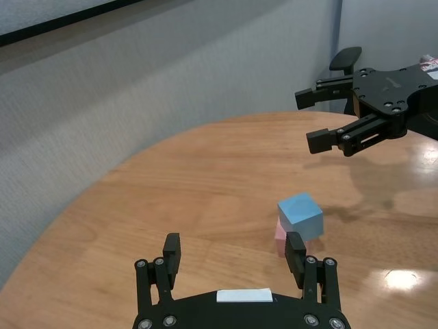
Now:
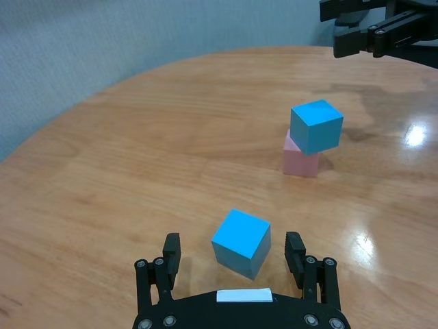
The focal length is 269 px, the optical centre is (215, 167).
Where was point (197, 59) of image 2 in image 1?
[199, 130]
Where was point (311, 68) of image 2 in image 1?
[302, 136]
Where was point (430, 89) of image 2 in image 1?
[412, 156]
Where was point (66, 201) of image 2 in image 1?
[86, 291]
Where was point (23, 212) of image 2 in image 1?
[49, 303]
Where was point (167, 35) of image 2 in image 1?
[171, 108]
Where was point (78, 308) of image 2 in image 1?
out of view
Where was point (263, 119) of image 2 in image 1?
[259, 196]
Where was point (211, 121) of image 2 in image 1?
[213, 199]
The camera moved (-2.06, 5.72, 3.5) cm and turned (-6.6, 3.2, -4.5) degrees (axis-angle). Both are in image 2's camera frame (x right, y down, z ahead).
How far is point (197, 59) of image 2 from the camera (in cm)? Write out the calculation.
Same point in image 1: (199, 130)
Lens distortion: small
Corrected for the turn = (199, 130) rotated by (6.6, -3.2, 4.5) degrees = (188, 96)
Shift in y = 96 − 59 = 37 px
Pixels from centre = 96 − 167 = -71 px
Depth = (focal length × move down − pixels from centre × move ahead) / shift = (269 × 5.72 − (-71) × 3.5) / 37 = (1538.68 − (-248.5)) / 37 = 1787.18 / 37 = 48.3 cm
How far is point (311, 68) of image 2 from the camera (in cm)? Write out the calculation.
Same point in image 1: (302, 136)
Lens distortion: small
Corrected for the turn = (302, 136) rotated by (6.6, -3.2, 4.5) degrees = (290, 111)
Shift in y = 111 − 68 = 43 px
Pixels from centre = 111 − 167 = -56 px
Depth = (focal length × move down − pixels from centre × move ahead) / shift = (269 × 5.72 − (-56) × 3.5) / 43 = (1538.68 − (-196)) / 43 = 1734.68 / 43 = 40.3 cm
